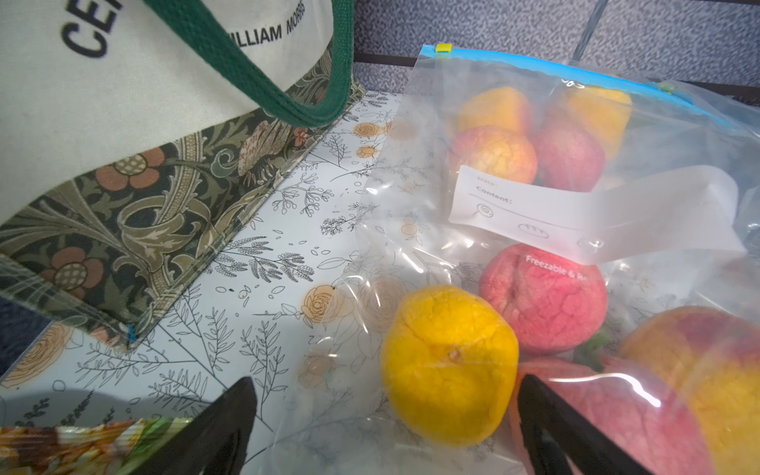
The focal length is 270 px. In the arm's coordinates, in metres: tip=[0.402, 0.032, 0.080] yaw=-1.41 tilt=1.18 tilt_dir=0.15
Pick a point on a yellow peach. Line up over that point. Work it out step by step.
Yellow peach: at (448, 365)
Where the gripper would land: (383, 399)
Error right in the image ~ 0.026 m
Error up in the image ~ 0.009 m
Image right, in the arm's axes = (cos(yaw), sin(yaw)) = (cos(-1.41), sin(-1.41)) = (0.160, -0.987)
Image up, in the arm's axes = (-sin(yaw), cos(yaw)) = (0.987, 0.160)
Move = error right * image right + error up * image up = 0.026 * (0.160, -0.987) + 0.009 * (0.987, 0.160) = (0.013, -0.024) m
Target = tip + move = (0.402, 0.032) + (0.013, -0.024) = (0.415, 0.008) m
Distance to move = sqrt(0.013**2 + (-0.024)**2) = 0.027 m
Lined up before moving (within 0.02 m)? 0.027 >= 0.02, so no
